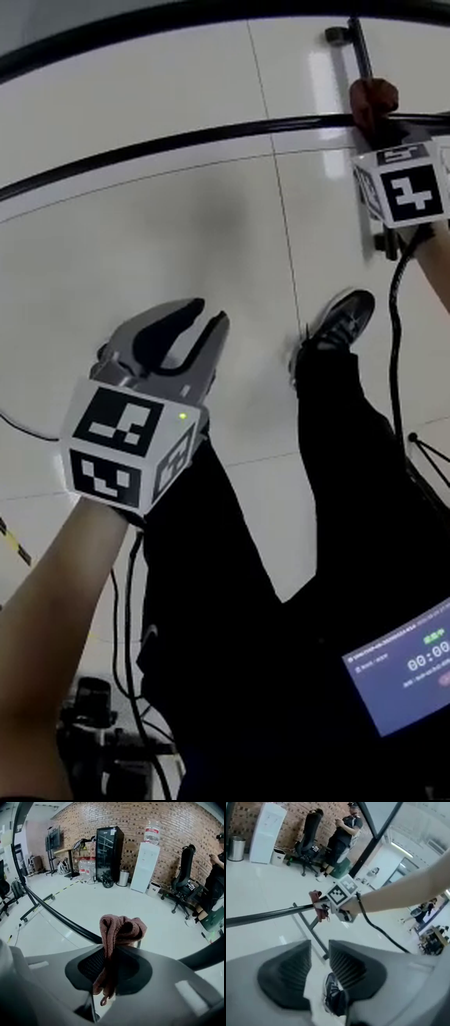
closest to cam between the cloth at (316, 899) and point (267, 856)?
That's the cloth at (316, 899).
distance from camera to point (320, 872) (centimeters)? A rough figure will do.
Approximately 177cm.
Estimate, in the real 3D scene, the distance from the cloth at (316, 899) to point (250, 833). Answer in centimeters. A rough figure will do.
I get 153cm.
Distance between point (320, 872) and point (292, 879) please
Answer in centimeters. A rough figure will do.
roughly 80cm
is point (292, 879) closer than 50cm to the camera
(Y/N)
N
